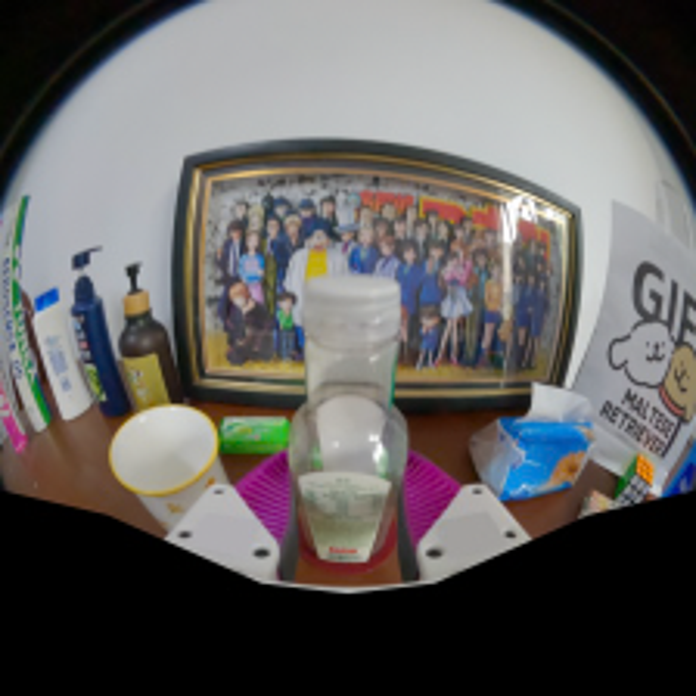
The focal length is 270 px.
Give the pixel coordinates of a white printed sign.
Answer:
(647, 358)

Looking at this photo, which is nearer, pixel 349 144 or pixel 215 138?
pixel 349 144

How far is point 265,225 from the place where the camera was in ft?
0.973

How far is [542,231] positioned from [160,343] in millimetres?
542

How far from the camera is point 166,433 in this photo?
0.602 ft

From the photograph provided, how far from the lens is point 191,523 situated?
6.5cm

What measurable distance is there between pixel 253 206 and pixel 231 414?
269mm

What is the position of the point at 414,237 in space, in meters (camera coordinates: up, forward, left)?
(0.132, 0.305, -0.079)

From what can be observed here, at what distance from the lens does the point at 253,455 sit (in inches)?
10.62

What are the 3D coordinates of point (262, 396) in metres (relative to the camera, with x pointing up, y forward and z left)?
(-0.064, 0.332, 0.112)

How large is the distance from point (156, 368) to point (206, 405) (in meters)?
0.102

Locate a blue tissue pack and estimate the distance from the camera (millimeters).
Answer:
(535, 458), 209 millimeters

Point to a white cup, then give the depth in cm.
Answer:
(163, 458), 17.2 cm

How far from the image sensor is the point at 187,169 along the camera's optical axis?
9.53 inches

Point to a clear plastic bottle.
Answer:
[346,389]

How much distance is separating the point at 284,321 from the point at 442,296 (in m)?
0.198

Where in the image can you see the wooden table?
(79, 498)

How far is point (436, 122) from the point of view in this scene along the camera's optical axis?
0.912 ft

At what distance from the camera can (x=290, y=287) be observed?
0.313m

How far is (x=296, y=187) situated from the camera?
0.951 feet

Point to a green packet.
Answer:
[256,436]

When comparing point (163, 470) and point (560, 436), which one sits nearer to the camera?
point (163, 470)

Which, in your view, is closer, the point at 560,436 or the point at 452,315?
the point at 560,436
